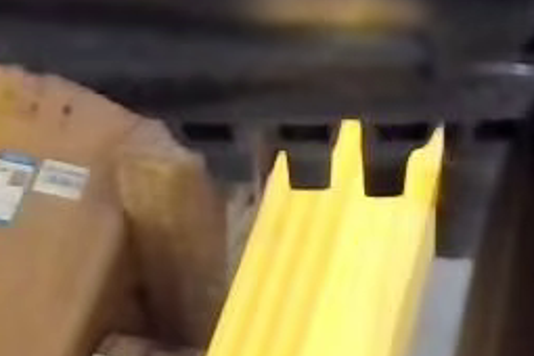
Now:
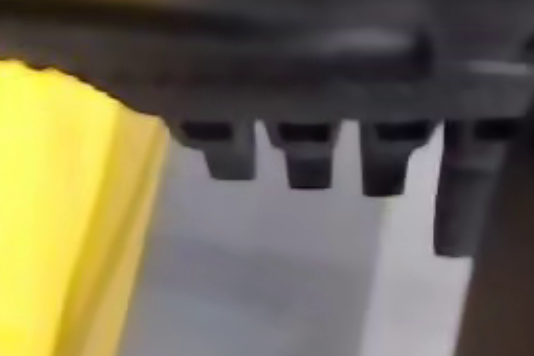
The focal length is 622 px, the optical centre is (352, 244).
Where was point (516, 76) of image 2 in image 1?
on the gripper
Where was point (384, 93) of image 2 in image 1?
on the gripper
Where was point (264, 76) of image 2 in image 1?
on the gripper
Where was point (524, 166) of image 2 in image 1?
on the gripper
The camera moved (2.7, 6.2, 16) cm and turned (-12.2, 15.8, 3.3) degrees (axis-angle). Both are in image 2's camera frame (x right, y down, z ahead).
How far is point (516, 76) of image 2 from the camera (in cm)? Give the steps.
Match in image 1: it moves with the camera, so can't triangulate
Depth ≈ 6.0 cm
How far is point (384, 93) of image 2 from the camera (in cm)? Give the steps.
Match in image 1: it moves with the camera, so can't triangulate
Depth ≈ 6.5 cm
